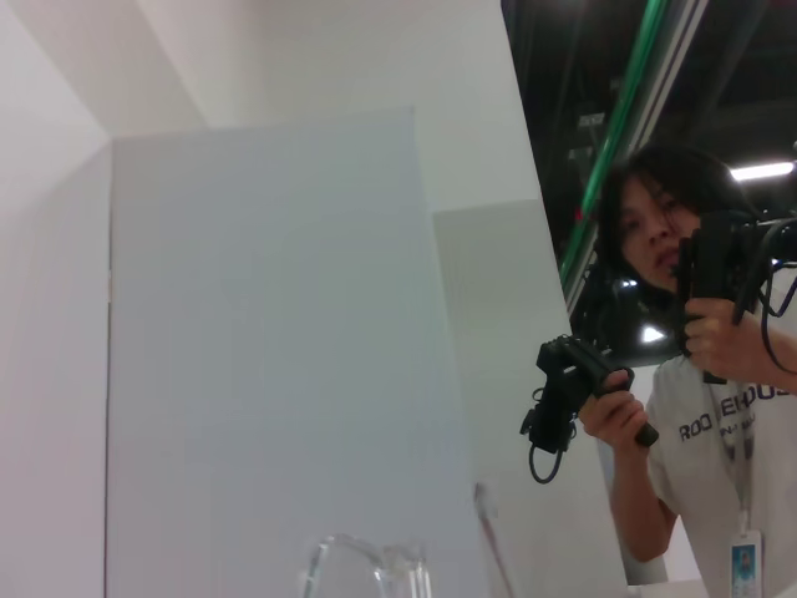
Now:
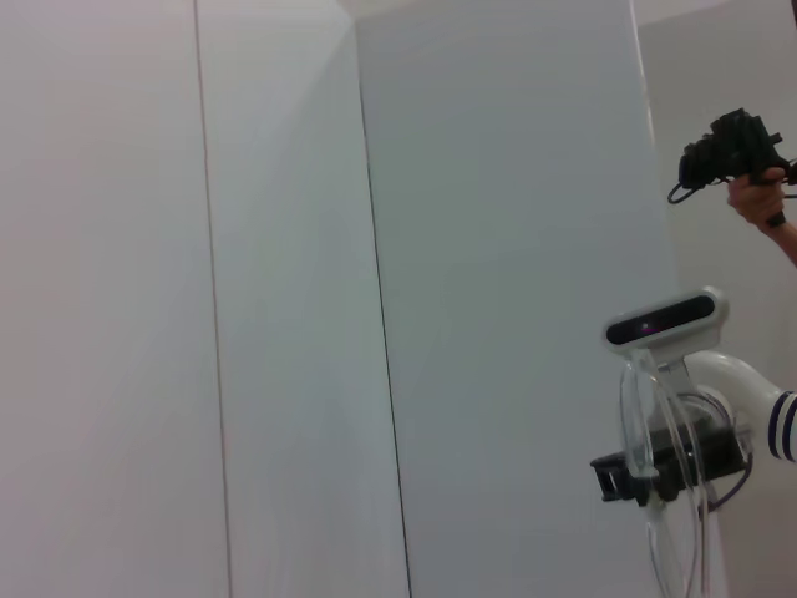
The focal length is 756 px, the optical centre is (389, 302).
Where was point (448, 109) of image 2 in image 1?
[222, 247]
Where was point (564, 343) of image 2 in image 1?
[344, 540]
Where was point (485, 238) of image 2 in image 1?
[254, 402]
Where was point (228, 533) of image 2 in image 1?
out of view
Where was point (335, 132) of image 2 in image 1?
[71, 254]
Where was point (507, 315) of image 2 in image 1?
[275, 502]
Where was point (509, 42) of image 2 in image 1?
[298, 186]
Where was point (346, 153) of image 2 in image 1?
[84, 283]
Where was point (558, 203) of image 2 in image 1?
[344, 366]
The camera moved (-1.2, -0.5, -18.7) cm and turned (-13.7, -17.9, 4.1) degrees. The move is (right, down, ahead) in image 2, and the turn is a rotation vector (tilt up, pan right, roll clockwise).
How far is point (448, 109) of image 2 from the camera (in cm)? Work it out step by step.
Same point in image 1: (222, 247)
Lens distortion: small
Without the rotation = (222, 247) rotated by (13.7, 17.9, -4.1) degrees = (450, 64)
Disparity in y = 64 - 109 = -45 px
Pixels from centre = 64 - 302 = -238 px
Depth = (focal length * move down - pixels from centre * move ahead) / disparity = (756 * (-0.5) - (-238) * (-18.7)) / (-45) = (-378 - 4450.6) / (-45) = -4828.6 / (-45) = 107.3 cm
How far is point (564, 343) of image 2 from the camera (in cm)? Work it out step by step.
Same point in image 1: (344, 540)
Lens distortion: small
Without the rotation = (344, 540) rotated by (13.7, 17.9, -4.1) degrees = (593, 349)
Disparity in x = 593 - 564 = 29 px
Pixels from centre = 593 - 389 = 204 px
Depth = (focal length * move right - pixels from centre * move ahead) / disparity = (756 * (-1.2) - 204 * (-18.7)) / 29 = (-907.2 - (-3814.8)) / 29 = 2907.6 / 29 = 100.3 cm
